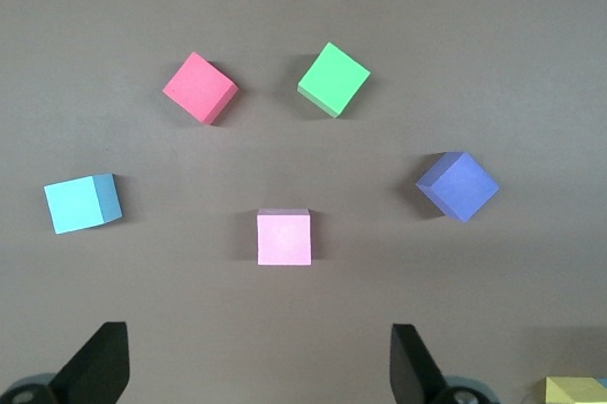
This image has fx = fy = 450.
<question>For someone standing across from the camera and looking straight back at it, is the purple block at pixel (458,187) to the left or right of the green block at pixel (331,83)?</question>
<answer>left</answer>
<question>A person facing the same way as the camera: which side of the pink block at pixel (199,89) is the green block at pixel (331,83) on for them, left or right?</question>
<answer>right</answer>
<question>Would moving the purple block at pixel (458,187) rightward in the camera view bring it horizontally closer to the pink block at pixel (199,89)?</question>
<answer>no</answer>
